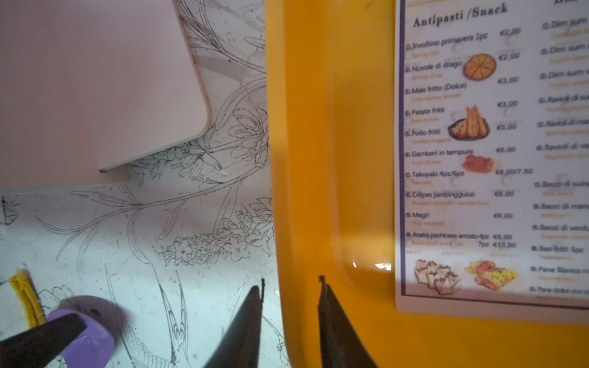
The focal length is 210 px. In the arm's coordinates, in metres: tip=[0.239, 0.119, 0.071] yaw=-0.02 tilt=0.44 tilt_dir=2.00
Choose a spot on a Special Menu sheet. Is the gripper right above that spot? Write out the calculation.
Special Menu sheet: pixel (491, 73)
Going straight down, the gripper lands at: (290, 298)
Gap right in the picture ≈ 0.109 m
Gap up in the picture ≈ 0.109 m
Picture right, in the arm's axes = (cos(yaw), sin(yaw)) = (cos(-0.02), sin(-0.02)) = (1.000, -0.020)
Picture up, in the arm's axes = (-sin(yaw), cos(yaw)) = (0.020, 1.000)
Move = gap right * picture right + gap up * picture up = 0.109 * (1.000, -0.020) + 0.109 * (0.020, 1.000) = (0.111, 0.107) m
New position = tip + move = (0.239, 0.119) + (0.111, 0.107) = (0.350, 0.226) m
Length of the move = sqrt(0.111^2 + 0.107^2) = 0.154 m
Lined up (within 0.02 m)? 0.154 >= 0.02, so no
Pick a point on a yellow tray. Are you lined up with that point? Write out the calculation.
Yellow tray: pixel (328, 39)
Going straight down, the gripper lands at: (290, 298)
Gap right in the picture ≈ 0.013 m
Gap up in the picture ≈ 0.136 m
Picture right, in the arm's axes = (cos(yaw), sin(yaw)) = (cos(-0.02), sin(-0.02)) = (1.000, -0.020)
Picture up, in the arm's axes = (-sin(yaw), cos(yaw)) = (0.020, 1.000)
Move = gap right * picture right + gap up * picture up = 0.013 * (1.000, -0.020) + 0.136 * (0.020, 1.000) = (0.016, 0.136) m
New position = tip + move = (0.239, 0.119) + (0.016, 0.136) = (0.255, 0.255) m
Length of the move = sqrt(0.016^2 + 0.136^2) = 0.137 m
Lined up (within 0.02 m)? 0.137 >= 0.02, so no
